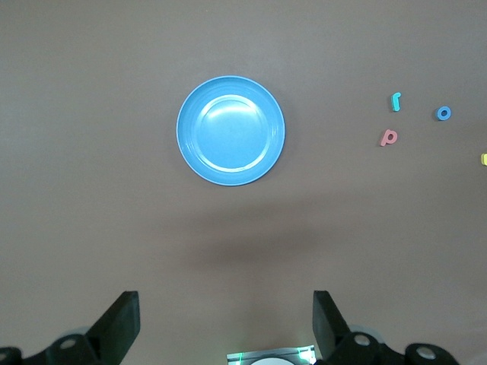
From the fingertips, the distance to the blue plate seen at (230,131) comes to 0.425 metres.
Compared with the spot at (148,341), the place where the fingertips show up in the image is higher.
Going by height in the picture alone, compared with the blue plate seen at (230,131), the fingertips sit lower.
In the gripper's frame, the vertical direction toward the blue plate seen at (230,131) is up.
